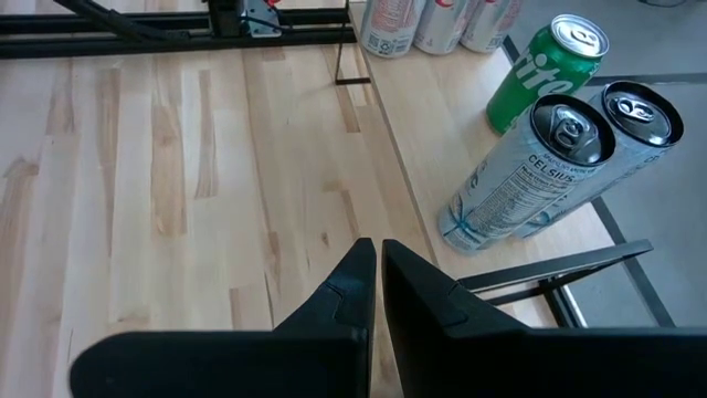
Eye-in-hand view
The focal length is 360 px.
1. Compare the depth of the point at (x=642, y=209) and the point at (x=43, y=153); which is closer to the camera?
The point at (x=43, y=153).
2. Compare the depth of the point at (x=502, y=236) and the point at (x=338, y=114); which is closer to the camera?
The point at (x=502, y=236).
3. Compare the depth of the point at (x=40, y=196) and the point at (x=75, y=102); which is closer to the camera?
The point at (x=40, y=196).
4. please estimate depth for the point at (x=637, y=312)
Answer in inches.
55.0 in.
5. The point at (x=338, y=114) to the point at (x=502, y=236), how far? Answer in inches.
14.0 in.
